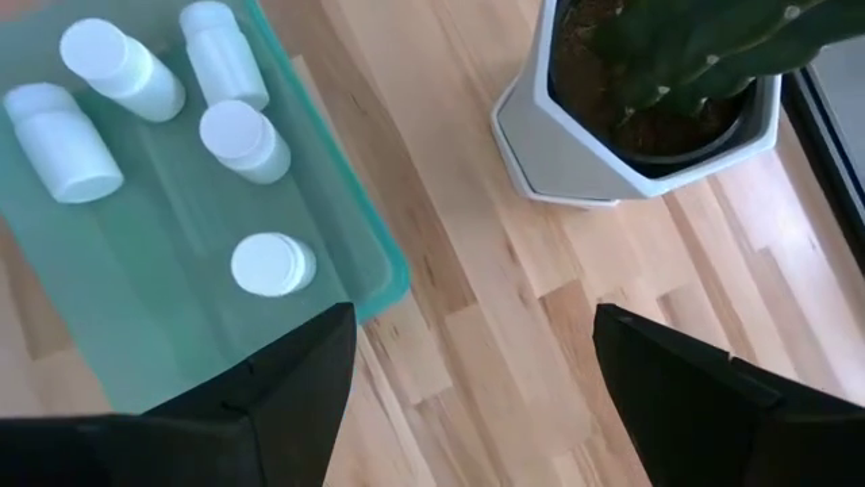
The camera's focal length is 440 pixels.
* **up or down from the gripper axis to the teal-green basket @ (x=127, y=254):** down
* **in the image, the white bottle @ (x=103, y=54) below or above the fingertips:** above
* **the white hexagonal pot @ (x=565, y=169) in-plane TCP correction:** 61mm to the right and 6mm up
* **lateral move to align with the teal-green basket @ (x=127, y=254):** 237mm to the left
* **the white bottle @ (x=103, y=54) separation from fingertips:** 282mm
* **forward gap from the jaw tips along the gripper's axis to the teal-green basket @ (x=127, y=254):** 194mm
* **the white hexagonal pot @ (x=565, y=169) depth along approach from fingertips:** 159mm
